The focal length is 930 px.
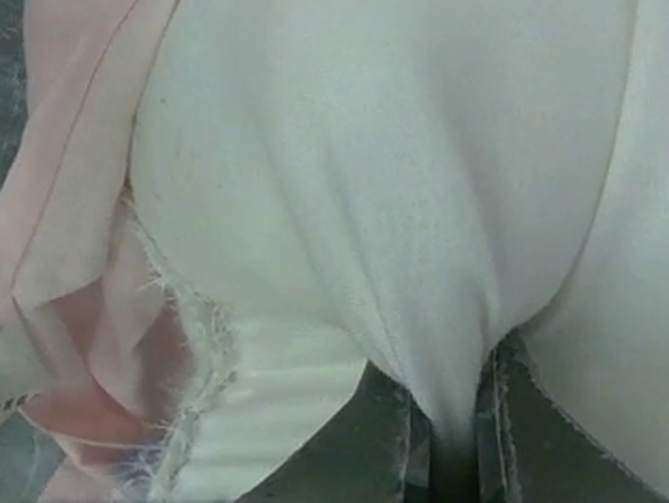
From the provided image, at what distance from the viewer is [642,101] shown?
0.144 m

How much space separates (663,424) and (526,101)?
0.201 feet

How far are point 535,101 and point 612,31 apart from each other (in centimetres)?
1.9

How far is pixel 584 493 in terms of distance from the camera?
77 millimetres

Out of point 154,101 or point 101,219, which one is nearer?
point 154,101

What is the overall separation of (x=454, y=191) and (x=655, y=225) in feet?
0.123

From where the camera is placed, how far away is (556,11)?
0.143 metres

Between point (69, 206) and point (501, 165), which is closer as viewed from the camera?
point (501, 165)

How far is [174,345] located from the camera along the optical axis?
0.190 metres

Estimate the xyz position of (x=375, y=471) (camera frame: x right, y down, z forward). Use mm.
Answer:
(4, 20, 85)

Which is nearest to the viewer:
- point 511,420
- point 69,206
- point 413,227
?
point 511,420

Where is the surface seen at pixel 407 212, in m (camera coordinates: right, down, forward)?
(0.011, -0.005, 0.129)

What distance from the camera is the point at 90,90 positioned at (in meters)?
0.172

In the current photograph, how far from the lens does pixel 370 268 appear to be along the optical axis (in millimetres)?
129

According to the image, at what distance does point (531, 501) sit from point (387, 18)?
84 millimetres

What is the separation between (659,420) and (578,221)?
3.9 cm

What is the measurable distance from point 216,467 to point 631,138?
3.63 inches

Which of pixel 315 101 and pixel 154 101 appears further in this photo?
pixel 154 101

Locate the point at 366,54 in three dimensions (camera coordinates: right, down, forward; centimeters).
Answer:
(0.5, -2.9, 13.7)

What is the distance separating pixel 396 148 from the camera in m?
0.131

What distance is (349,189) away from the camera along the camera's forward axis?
132mm

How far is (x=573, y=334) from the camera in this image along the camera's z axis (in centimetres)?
15.1

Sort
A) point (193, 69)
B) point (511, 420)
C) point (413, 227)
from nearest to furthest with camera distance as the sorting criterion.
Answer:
point (511, 420), point (413, 227), point (193, 69)
